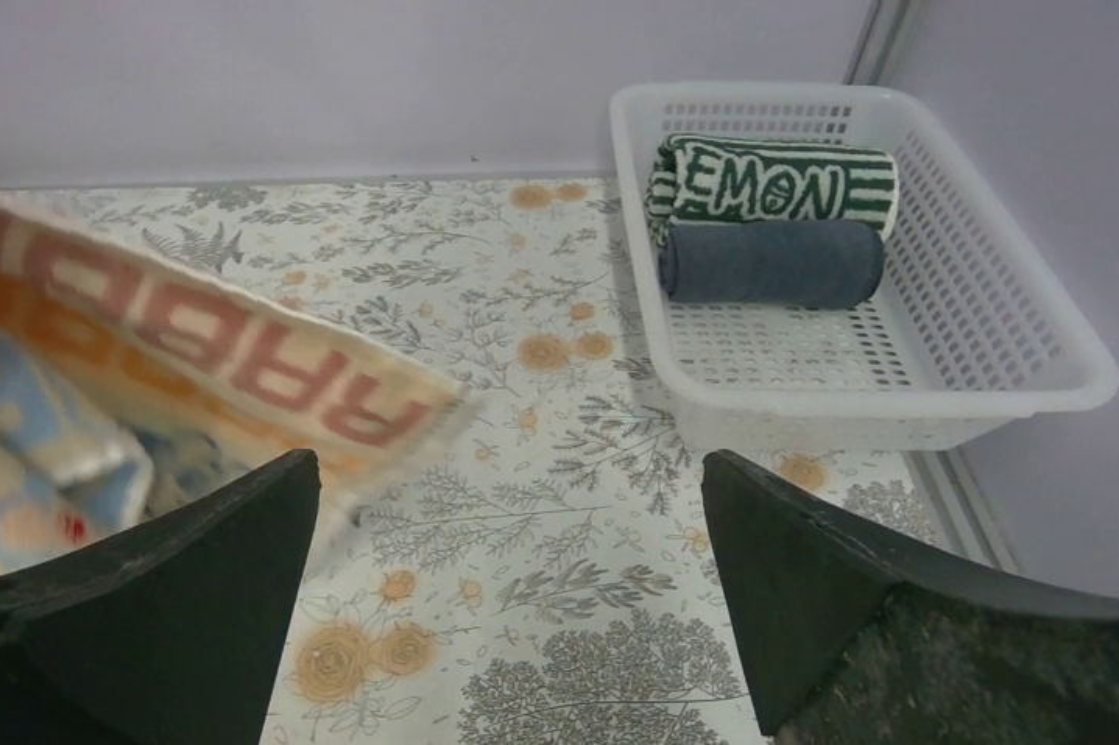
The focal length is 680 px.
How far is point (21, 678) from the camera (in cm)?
6.1
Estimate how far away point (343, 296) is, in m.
0.573
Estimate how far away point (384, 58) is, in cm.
61.2
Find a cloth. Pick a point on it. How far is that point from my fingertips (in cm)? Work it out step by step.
Where the fingertips would meet: at (508, 461), depth ≈ 14.9 cm
Cloth: at (801, 264), depth ≈ 50.8 cm
Forward = object depth - fingertip depth = 50.8 - 14.9 = 35.9 cm
Right of the fingertips ≈ 21.9 cm
Down from the fingertips ≈ -10.7 cm
Straight-line distance = √(forward² + right² + down²) = √(35.9² + 21.9² + (-10.7)²) = 43.4 cm
